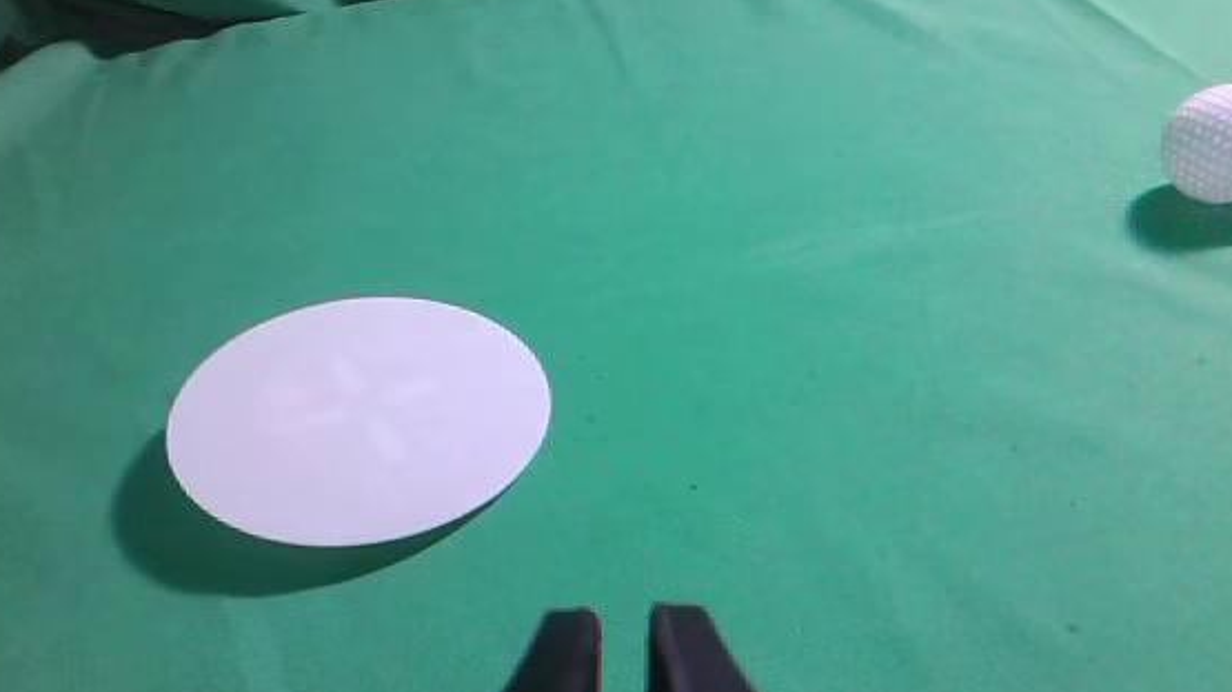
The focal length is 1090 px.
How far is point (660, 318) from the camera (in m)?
0.376
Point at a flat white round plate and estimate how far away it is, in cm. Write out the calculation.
Pixel: (358, 415)
Endpoints: (168, 442), (552, 400)
Apparent span = sqrt((552 - 168)**2 + (442 - 400)**2) = 386 px
Real span ~ 11.7 cm
Distance = focal length * real span / apparent span = 1090 * 11.7 / 386 = 33.0 cm
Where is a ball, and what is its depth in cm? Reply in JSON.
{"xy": [1228, 140], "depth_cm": 36.1}
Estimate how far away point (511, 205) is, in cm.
44.8
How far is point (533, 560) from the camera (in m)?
0.298
